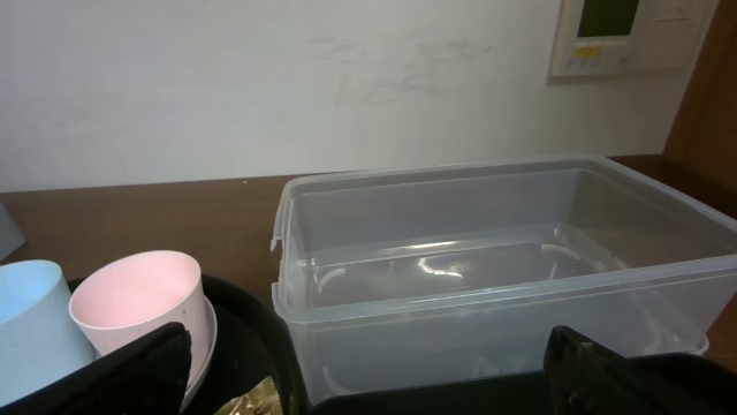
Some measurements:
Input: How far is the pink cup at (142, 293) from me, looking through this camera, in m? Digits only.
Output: 0.27
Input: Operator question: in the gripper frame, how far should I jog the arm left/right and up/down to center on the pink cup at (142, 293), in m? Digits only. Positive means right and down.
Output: [-0.16, 0.10]
